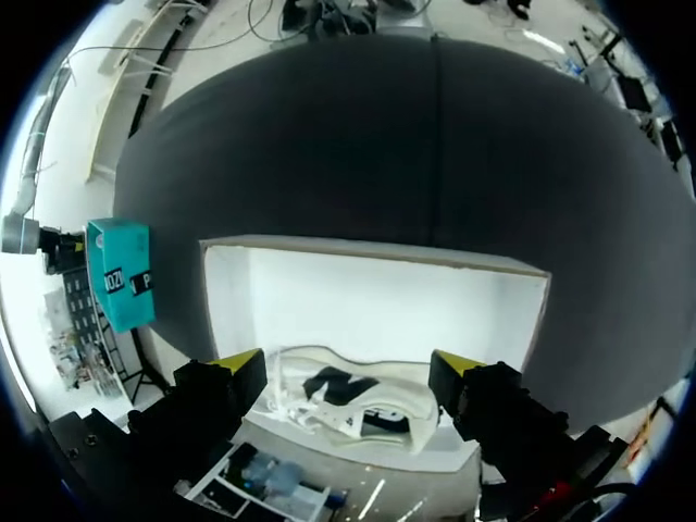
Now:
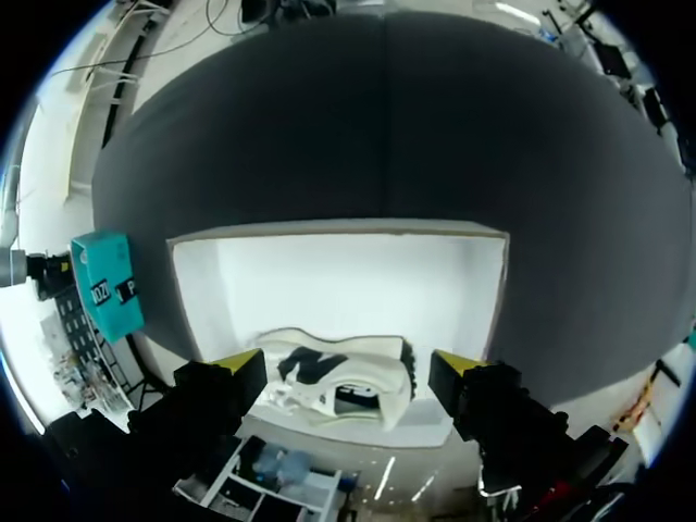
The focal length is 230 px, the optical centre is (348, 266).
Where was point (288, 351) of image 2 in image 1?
[316, 370]
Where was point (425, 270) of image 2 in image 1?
[463, 300]
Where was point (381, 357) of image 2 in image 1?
[411, 383]
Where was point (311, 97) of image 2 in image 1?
[365, 115]
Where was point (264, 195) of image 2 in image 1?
[308, 208]
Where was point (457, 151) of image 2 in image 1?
[503, 188]
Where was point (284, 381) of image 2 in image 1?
[309, 399]
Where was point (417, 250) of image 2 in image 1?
[457, 281]
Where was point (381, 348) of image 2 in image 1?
[411, 374]
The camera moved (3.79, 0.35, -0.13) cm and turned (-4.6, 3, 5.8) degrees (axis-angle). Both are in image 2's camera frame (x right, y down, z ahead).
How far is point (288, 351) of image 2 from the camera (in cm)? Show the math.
In image 1: (316, 370)
Lens distortion: too large to triangulate
Estimated depth: about 30.3 cm
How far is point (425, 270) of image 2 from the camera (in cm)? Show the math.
In image 1: (463, 300)
Lens distortion: too large to triangulate
Estimated depth: about 27.3 cm
